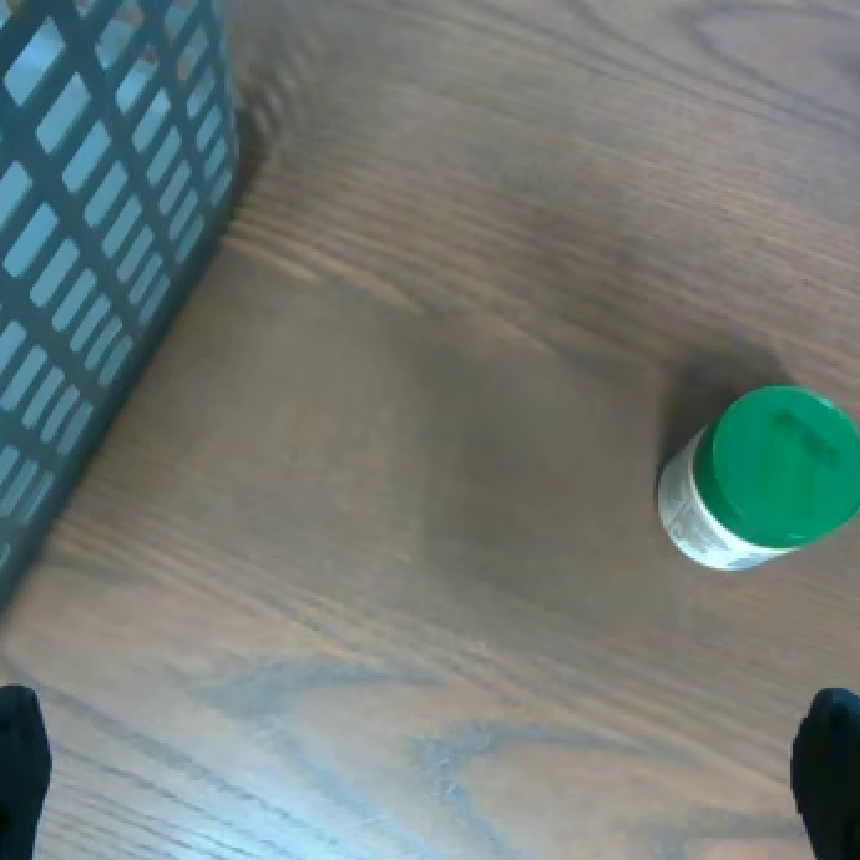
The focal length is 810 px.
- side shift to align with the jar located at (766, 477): right: 14.4 cm
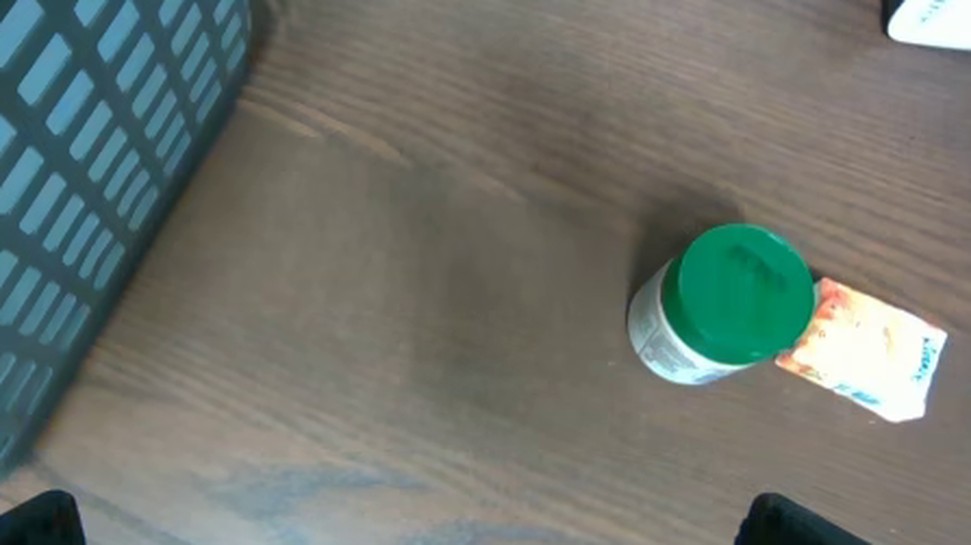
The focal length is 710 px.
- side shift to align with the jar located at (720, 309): right: 14.8 cm
